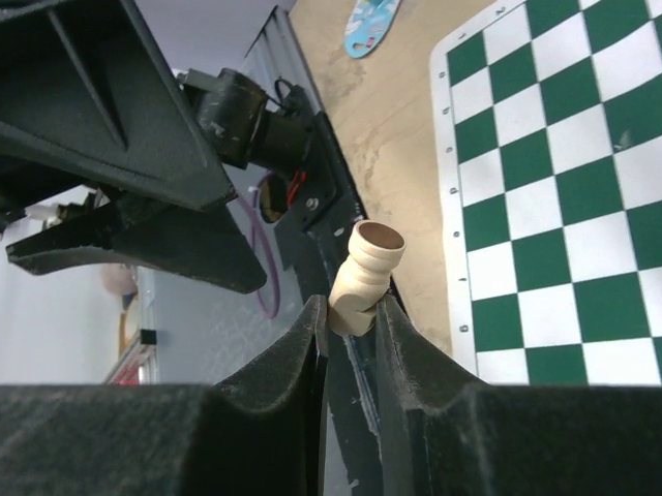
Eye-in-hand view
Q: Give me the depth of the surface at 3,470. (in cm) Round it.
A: 3
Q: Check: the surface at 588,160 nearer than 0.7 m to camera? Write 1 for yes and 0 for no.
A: 1
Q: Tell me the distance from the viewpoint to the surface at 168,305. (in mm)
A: 783
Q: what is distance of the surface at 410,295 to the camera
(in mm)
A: 372
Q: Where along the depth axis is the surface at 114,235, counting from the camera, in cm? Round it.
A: 21
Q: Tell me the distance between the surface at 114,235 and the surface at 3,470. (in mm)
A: 200
